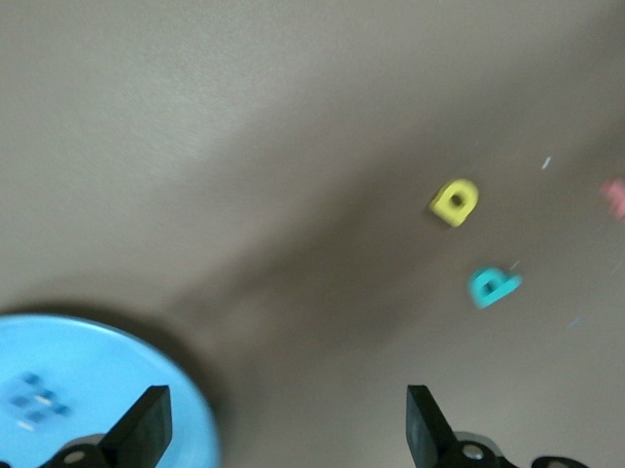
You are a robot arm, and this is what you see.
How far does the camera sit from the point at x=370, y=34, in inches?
9 in.
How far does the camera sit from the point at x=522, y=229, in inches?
11 in.
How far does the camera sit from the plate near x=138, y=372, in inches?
10 in.
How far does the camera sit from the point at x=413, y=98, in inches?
10 in.
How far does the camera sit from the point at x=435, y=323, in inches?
11 in.
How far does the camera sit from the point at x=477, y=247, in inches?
11 in.
